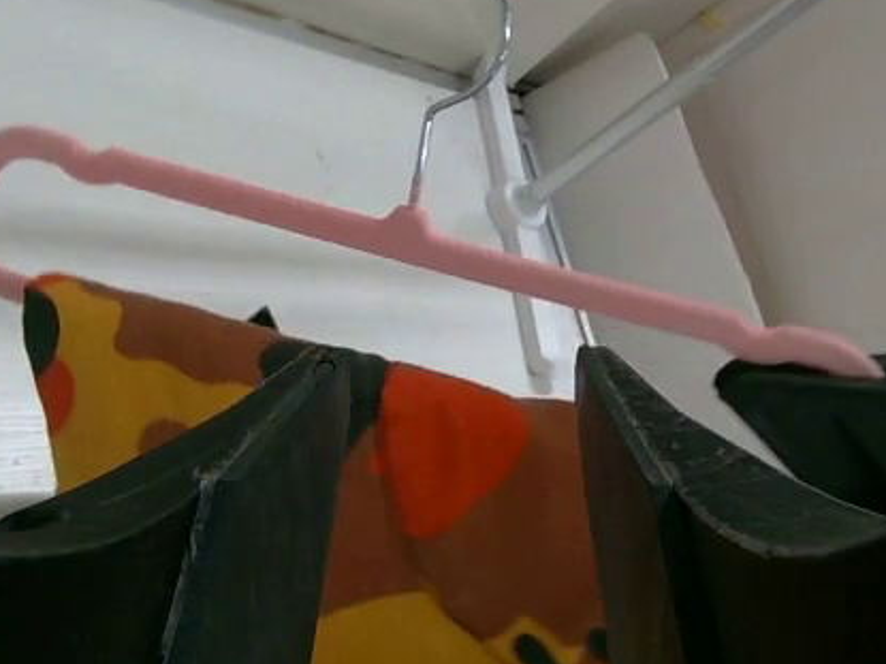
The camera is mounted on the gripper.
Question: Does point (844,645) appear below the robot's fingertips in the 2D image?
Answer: Yes.

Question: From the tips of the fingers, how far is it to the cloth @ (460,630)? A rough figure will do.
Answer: It measures 15 cm.

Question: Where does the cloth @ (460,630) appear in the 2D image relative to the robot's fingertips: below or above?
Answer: The cloth @ (460,630) appears below the robot's fingertips in the 2D image.

